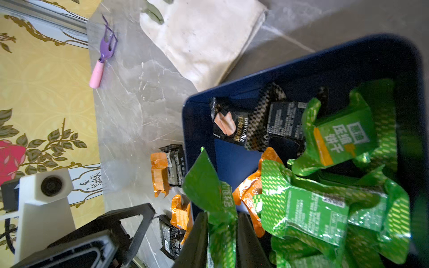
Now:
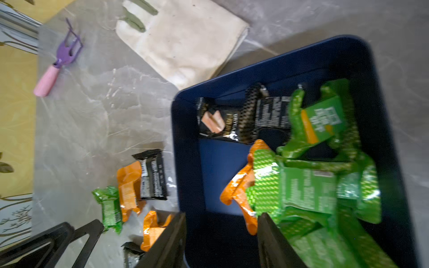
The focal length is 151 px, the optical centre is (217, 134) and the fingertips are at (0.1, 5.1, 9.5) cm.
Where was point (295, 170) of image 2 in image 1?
[302, 191]
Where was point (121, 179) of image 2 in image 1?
[153, 162]
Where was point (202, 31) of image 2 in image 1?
[216, 20]
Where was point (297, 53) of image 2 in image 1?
[316, 58]
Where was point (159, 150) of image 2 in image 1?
[180, 145]
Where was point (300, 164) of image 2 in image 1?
[310, 183]
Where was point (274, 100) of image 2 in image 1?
[289, 105]
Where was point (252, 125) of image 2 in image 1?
[263, 131]
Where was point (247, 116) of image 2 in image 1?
[256, 123]
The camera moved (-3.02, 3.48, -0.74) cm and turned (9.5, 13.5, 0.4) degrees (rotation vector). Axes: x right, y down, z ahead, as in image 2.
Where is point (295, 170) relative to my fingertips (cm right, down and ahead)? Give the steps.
Match in image 1: (302, 191)
Lens distortion: small
With the camera's turn undone = (302, 191) rotated by (-9.5, -13.5, -0.4) degrees = (265, 214)
Parallax in y = 214 - 170 = 44 px
Pixels from centre = 214 - 134 = 80 px
Depth = (focal length * move down - pixels from centre * move ahead) / parallax = (151 * 3.48 - 80 * (-0.74)) / 44 = (525.48 - (-59.2)) / 44 = 584.68 / 44 = 13.3 cm
Right of the camera ≈ 6.8 cm
Down from the camera ≈ 3.0 cm
From the fingertips = (right, down, depth) - fingertips = (6.8, 3.0, 13.3) - (0.1, 5.1, 9.5) = (6.7, -2.1, 3.8) cm
Between the fingers? no
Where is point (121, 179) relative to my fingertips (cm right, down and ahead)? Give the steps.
Match in image 1: (153, 162)
Lens distortion: small
With the camera's turn undone = (153, 162) rotated by (-9.5, -13.5, -0.4) degrees = (101, 196)
Parallax in x = 101 - 121 = -20 px
Pixels from centre = 101 - 217 = -116 px
Depth = (focal length * move right - pixels from centre * move ahead) / parallax = (151 * (-3.02) - (-116) * (-0.74)) / (-20) = (-456.02 - 85.84) / (-20) = -541.86 / (-20) = 27.1 cm
Right of the camera ≈ -17.5 cm
Down from the camera ≈ 7.6 cm
From the fingertips = (right, down, depth) - fingertips = (-17.5, 7.6, 27.1) - (0.1, 5.1, 9.5) = (-17.6, 2.5, 17.6) cm
Between the fingers? no
